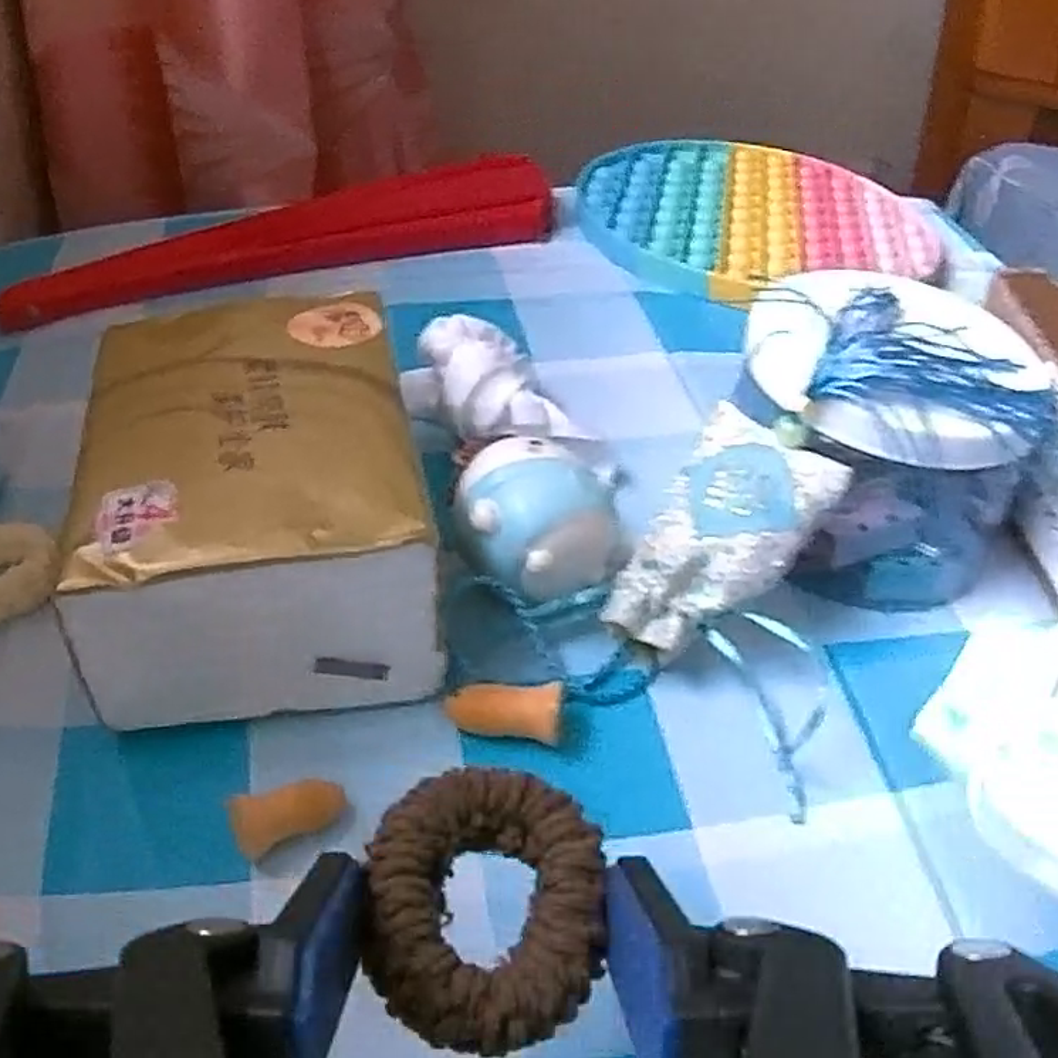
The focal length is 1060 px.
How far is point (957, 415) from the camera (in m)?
0.28
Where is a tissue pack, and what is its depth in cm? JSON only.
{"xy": [250, 530], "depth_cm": 25.5}
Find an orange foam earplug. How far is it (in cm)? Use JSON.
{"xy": [266, 818], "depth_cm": 25.7}
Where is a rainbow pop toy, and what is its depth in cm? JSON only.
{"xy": [723, 222], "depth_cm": 51.1}
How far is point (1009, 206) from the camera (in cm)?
99.1
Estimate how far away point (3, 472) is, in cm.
35.9
